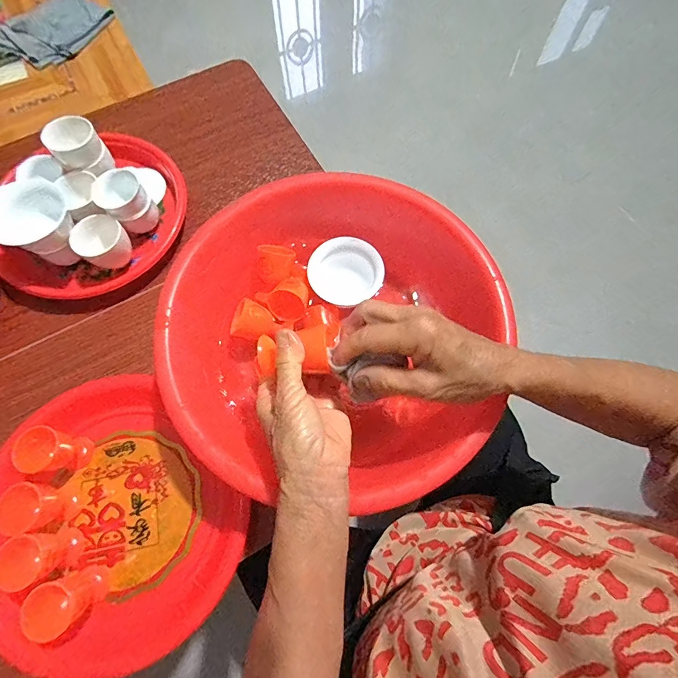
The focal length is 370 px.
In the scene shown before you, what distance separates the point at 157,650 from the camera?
0.336m

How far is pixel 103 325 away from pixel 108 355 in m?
0.044

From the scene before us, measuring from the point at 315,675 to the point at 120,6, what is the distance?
2354mm

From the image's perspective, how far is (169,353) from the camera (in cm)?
32.7

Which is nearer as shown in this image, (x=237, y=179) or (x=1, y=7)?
(x=237, y=179)

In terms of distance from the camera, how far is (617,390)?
277 millimetres

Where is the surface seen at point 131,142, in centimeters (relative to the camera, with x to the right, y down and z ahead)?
(-27.6, -26.0, 49.3)

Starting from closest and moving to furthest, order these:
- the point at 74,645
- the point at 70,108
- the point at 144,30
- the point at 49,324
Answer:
1. the point at 74,645
2. the point at 49,324
3. the point at 70,108
4. the point at 144,30

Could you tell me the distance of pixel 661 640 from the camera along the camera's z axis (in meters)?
0.176

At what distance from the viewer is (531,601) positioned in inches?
9.22

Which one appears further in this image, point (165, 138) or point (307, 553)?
point (165, 138)

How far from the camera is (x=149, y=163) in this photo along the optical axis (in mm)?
507

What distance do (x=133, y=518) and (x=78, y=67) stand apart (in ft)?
2.397

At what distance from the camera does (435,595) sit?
0.991 ft

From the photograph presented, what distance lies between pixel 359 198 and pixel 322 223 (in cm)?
5.1

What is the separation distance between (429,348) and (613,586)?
17.0 centimetres

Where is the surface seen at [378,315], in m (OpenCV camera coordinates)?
(0.029, -0.018, 0.280)

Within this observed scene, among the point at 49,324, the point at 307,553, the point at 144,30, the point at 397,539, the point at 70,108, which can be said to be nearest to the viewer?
the point at 307,553

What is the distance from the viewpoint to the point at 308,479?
254 millimetres

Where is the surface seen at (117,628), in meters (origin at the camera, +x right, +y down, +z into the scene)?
(-0.203, 0.265, 0.341)

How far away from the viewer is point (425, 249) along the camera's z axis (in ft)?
1.306

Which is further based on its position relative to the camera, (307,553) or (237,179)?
(237,179)

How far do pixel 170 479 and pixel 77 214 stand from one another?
1.090ft
